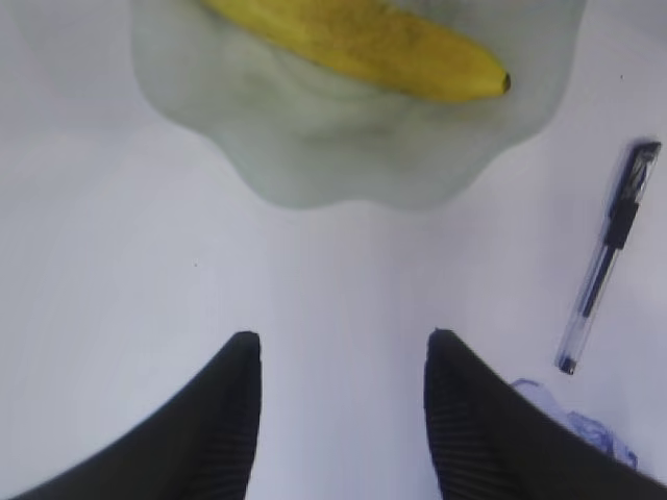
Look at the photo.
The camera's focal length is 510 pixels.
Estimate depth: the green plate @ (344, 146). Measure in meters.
0.290 meters
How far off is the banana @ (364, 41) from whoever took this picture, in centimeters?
25.4 centimeters
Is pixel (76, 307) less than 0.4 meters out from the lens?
yes
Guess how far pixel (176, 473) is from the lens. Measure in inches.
2.6 inches
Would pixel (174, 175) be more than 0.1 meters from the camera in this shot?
yes
